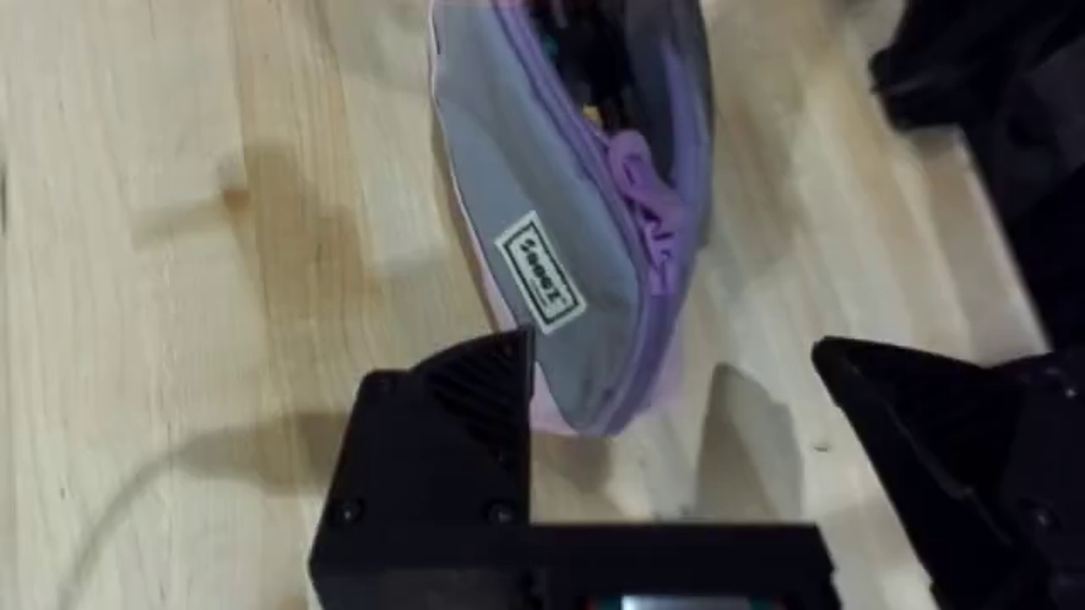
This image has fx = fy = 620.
(1) Determine the length of the white label.
Solution: 3.9 centimetres
(2) Pick the farther one: the zipper or the white label.
Solution: The white label
